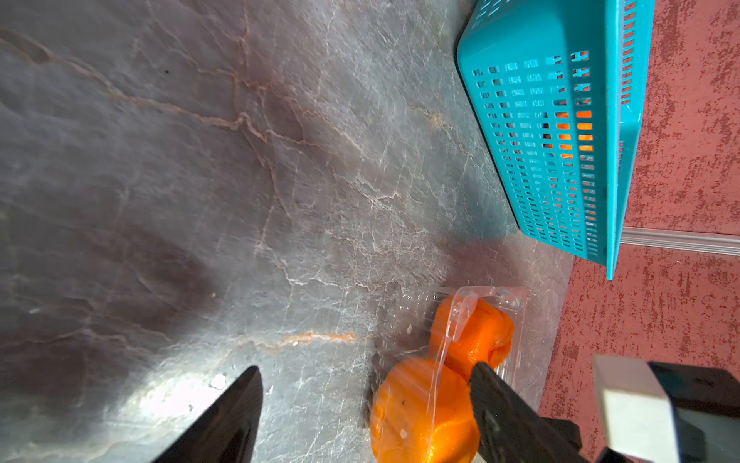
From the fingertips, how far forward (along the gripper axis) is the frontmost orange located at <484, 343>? Approx. 8.7 centimeters.
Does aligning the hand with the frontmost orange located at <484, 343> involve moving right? yes
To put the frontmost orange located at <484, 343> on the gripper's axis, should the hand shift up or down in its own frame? Down.
